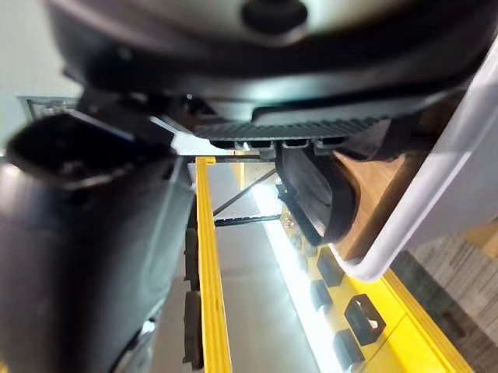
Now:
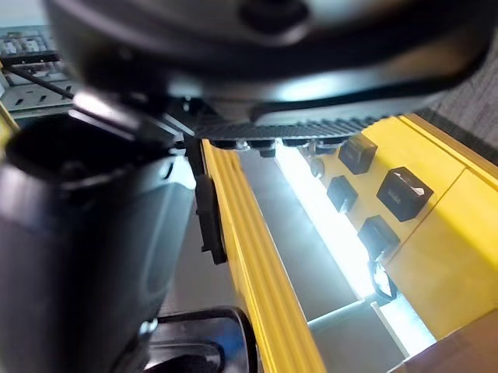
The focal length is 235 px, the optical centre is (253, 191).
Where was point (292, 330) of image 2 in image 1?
out of view
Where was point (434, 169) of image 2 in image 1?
[384, 306]
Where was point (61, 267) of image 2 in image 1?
on the gripper
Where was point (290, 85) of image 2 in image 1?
on the gripper
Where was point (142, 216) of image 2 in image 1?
on the gripper
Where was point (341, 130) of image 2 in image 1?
on the gripper
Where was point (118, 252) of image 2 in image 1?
on the gripper
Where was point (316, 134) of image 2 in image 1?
on the gripper
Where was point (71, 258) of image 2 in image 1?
on the gripper
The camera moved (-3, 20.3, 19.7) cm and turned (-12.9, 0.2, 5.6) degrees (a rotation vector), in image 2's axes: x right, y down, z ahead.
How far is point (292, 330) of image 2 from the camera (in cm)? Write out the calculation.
Same point in image 1: out of view, so can't triangulate
Estimated depth ≈ 23.8 cm
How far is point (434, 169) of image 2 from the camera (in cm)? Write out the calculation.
Same point in image 1: (384, 306)
Lens distortion: small
Corrected for the turn = (384, 306) rotated by (12.9, -0.2, -5.6) degrees = (381, 234)
Parallax in y = 234 − 169 = 65 px
Pixels from centre = 234 − 191 = 43 px
Depth = (focal length × move down − pixels from centre × move ahead) ÷ parallax = (235 × 20.3 − 43 × 19.7) ÷ 65 = (4770.5 − 847.1) ÷ 65 = 3923.4 ÷ 65 = 60.4 cm
